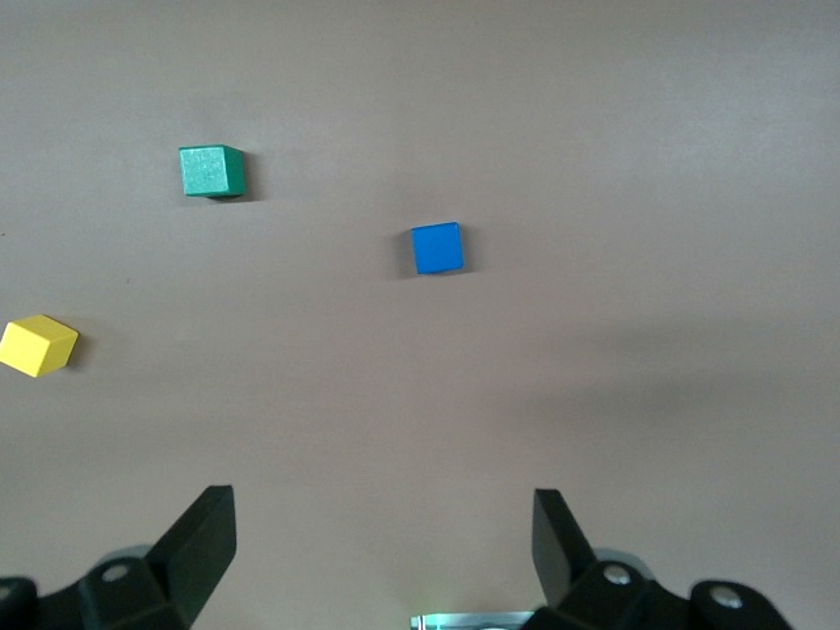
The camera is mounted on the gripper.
in-plane offset from the gripper's centerline to the cube @ (439, 252) (cm; positive means right and up)	[3.1, 8.4]
gripper advance to level with the cube @ (439, 252) (cm)	38.9
